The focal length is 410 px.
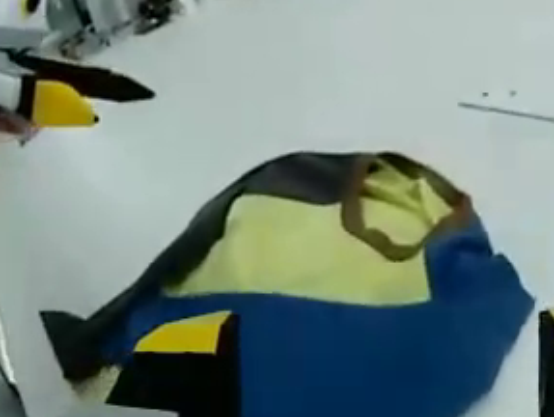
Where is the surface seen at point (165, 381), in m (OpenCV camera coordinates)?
(-0.028, 0.041, 0.089)

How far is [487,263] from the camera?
0.256m

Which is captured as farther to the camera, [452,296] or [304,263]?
[304,263]

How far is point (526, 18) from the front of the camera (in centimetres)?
55.1

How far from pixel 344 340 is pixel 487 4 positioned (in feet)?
2.340

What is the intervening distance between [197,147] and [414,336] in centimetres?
41.8

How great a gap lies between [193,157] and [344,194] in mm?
261

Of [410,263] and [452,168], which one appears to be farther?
[452,168]

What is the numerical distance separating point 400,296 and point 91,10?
326.82 inches

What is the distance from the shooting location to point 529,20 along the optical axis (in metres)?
0.537

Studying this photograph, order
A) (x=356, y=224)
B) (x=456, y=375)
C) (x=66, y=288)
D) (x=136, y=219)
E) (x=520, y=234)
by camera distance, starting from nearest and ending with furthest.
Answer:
(x=456, y=375), (x=520, y=234), (x=356, y=224), (x=66, y=288), (x=136, y=219)

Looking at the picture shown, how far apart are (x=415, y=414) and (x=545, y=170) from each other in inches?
9.77

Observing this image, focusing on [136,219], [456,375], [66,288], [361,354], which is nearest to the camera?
[456,375]

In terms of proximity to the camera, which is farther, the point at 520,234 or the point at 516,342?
the point at 520,234

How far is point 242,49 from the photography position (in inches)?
33.93

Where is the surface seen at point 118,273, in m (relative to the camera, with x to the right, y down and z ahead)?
(-0.175, 0.074, 0.421)

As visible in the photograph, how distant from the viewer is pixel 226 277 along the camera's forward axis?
1.055 feet

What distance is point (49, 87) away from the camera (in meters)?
0.239

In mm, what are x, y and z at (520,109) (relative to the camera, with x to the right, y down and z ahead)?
(265, -106, 383)

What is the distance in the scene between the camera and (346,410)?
21.9 centimetres

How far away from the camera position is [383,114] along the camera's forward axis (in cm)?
47.1

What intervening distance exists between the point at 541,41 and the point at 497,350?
0.501 m

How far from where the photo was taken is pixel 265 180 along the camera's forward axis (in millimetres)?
398
